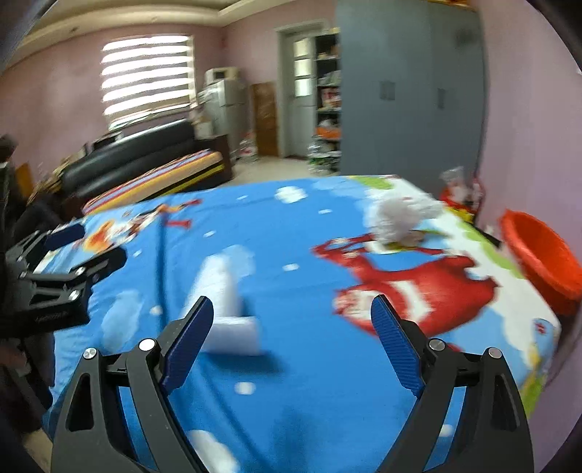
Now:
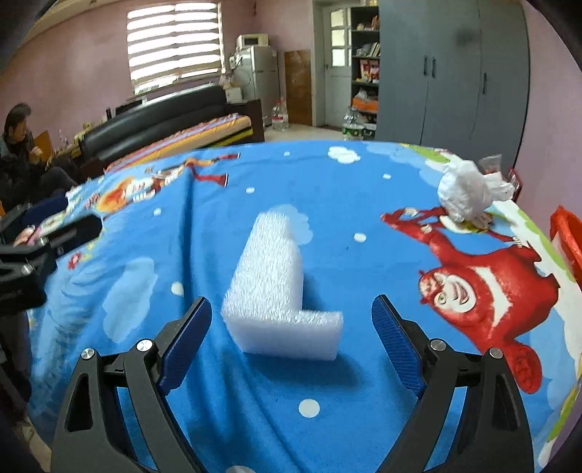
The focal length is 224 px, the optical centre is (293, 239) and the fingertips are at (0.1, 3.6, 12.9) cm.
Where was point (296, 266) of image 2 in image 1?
[228, 292]
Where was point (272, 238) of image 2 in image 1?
[212, 274]
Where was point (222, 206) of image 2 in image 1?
[186, 248]
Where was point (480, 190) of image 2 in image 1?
[401, 215]
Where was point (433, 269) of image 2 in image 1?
[351, 287]
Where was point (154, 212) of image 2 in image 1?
[135, 253]
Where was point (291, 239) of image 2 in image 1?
[227, 274]
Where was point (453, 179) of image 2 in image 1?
[376, 208]
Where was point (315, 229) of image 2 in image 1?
[256, 263]
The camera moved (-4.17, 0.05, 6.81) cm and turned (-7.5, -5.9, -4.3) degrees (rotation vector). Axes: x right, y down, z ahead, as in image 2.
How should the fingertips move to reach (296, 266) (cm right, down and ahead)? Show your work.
Same point in image 1: (228, 292)
Lens distortion: too large to triangulate
Estimated depth ≈ 13.0 cm
Right of the camera = (x - centre x) · depth / focal length = (296 - 293) · 13.0 / 224 = 0.2 cm
Down from the camera = (y - centre y) · depth / focal length = (266 - 239) · 13.0 / 224 = 1.6 cm
From the fingertips = (right, down, depth) - fingertips = (0.2, 1.6, 13.0) - (0.1, 3.6, 12.9) = (0.1, -2.0, 0.1) cm
Between the fingers? no
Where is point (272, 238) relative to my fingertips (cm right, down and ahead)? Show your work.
Same point in image 1: (212, 274)
Lens distortion: too large to triangulate
Estimated depth ≈ 14.3 cm
Right of the camera = (x - centre x) · depth / focal length = (272 - 293) · 14.3 / 224 = -1.3 cm
Down from the camera = (y - centre y) · depth / focal length = (238 - 239) · 14.3 / 224 = -0.1 cm
From the fingertips = (right, down, depth) - fingertips = (-1.3, -0.1, 14.3) - (0.1, 3.6, 12.9) = (-1.4, -3.7, 1.4) cm
Between the fingers? no
